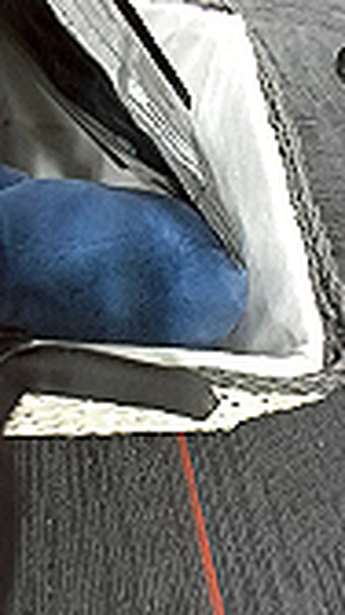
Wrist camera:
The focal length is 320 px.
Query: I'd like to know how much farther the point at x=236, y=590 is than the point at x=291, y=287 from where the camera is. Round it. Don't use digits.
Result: Five centimetres.
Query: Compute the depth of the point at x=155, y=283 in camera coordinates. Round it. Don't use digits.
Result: Twenty centimetres.
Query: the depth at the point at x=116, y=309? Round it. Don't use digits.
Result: Twenty centimetres.
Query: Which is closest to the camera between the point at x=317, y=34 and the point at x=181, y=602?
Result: The point at x=181, y=602.
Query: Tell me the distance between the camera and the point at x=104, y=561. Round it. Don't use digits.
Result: Twenty-four centimetres.
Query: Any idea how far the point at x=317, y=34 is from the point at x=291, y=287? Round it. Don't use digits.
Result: Ninety-one centimetres.
